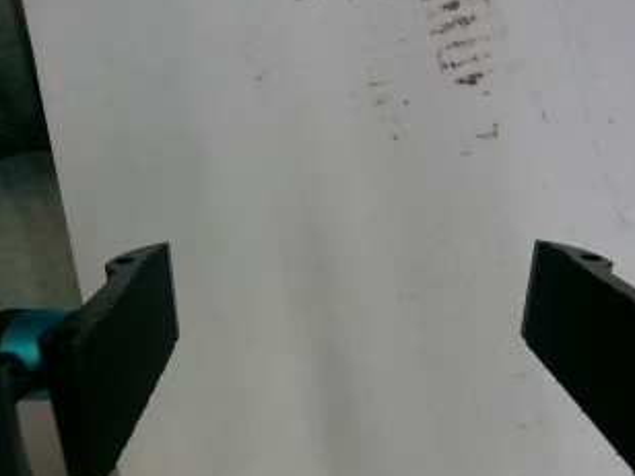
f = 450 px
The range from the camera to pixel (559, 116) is 26.0 cm.
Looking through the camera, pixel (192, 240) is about 24.3 cm away.
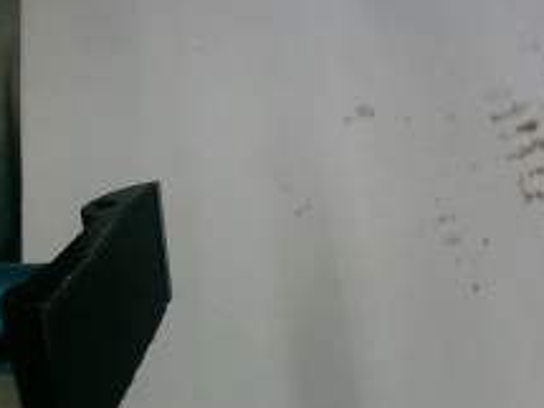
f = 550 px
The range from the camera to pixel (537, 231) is 23.8 cm.
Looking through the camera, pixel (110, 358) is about 8.4 cm away.
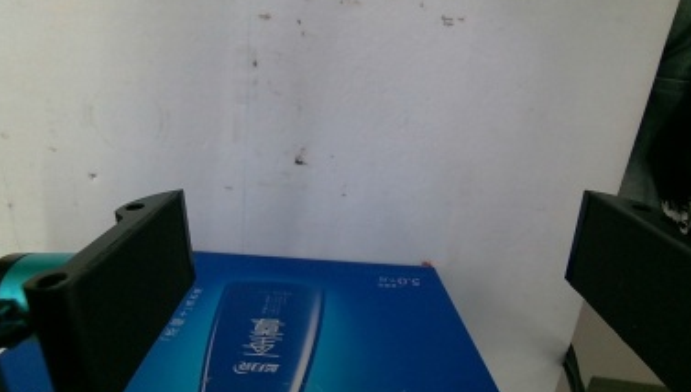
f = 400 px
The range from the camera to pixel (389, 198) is 31.3 cm.
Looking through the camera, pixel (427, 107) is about 29.3 cm away.
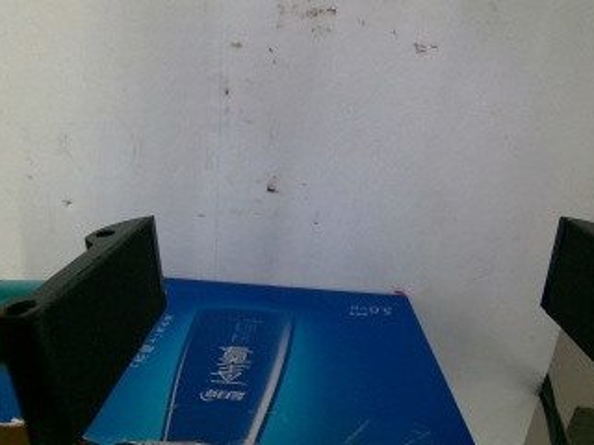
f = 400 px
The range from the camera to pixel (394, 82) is 27.9 cm.
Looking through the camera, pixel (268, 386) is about 21.7 cm away.
